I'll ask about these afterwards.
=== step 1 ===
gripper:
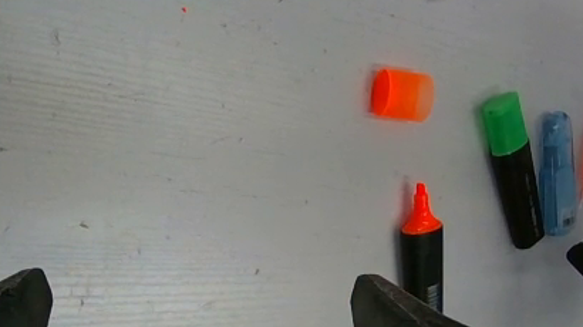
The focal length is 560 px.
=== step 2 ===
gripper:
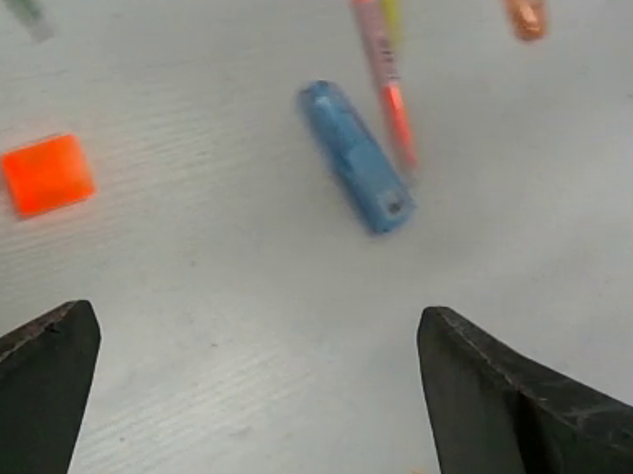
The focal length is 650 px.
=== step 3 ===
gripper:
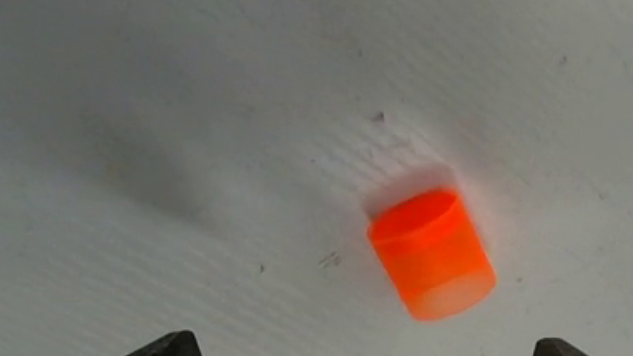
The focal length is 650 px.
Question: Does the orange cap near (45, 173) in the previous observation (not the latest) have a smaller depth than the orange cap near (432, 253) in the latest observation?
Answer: No

